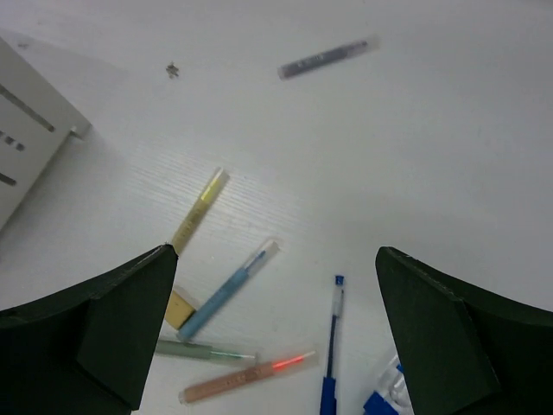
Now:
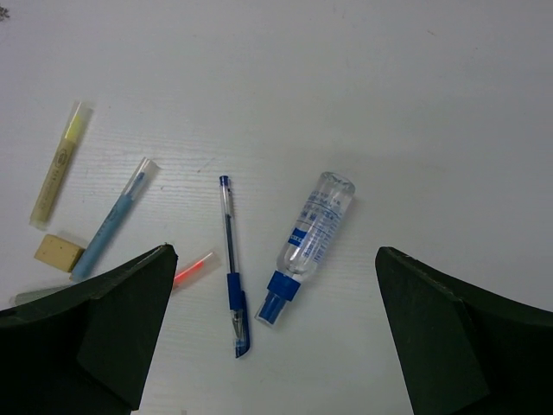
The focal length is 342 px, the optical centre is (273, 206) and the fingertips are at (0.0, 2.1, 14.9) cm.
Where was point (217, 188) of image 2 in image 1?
[330, 283]
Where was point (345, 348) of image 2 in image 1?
out of view
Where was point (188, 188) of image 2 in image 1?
[302, 276]
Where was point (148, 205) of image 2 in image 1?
[262, 283]
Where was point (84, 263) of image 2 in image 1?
[192, 324]
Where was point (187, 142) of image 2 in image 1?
[309, 230]
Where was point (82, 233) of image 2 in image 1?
[196, 295]
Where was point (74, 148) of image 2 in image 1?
[206, 209]
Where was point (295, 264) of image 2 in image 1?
[397, 392]
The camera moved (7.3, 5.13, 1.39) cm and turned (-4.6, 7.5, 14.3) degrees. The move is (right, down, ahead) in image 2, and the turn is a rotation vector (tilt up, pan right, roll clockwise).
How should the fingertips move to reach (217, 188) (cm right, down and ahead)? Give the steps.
In image 1: (330, 283)
Lens distortion: small
Corrected for the turn = (330, 283) rotated by (4.6, -7.5, -14.3) degrees = (298, 243)
Shift in x = 298 - 217 = 81 px
Pixels from centre = 298 - 273 = 25 px
Depth = (focal length * move right - pixels from centre * move ahead) / shift = (342 * 7.3 - 25 * 1.39) / 81 = (2496.6 - 34.75) / 81 = 2461.85 / 81 = 30.4 cm
Right of the camera = (x - centre x) * depth / focal length = (217 - 273) * 30.4 / 342 = -5.0 cm
Down from the camera = (y - centre y) * depth / focal length = (188 - 206) * 30.4 / 342 = -1.6 cm
Offset = (right, down, depth) - fingertips = (-5.0, -1.6, 30.4) - (0.0, 2.1, 14.9) = (-5.0, -3.7, 15.5) cm
Is that point where the fingertips would close? no
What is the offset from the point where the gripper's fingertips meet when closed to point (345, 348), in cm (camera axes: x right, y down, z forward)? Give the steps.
In image 1: out of view, so can't triangulate
Estimated depth ~ 26.9 cm
Right of the camera = (x - centre x) * depth / focal length = (345 - 273) * 26.9 / 342 = 5.7 cm
Down from the camera = (y - centre y) * depth / focal length = (348 - 206) * 26.9 / 342 = 11.2 cm
Offset = (right, down, depth) - fingertips = (5.7, 11.2, 26.9) - (0.0, 2.1, 14.9) = (5.7, 9.1, 12.0) cm
Is that point where the fingertips would close? no
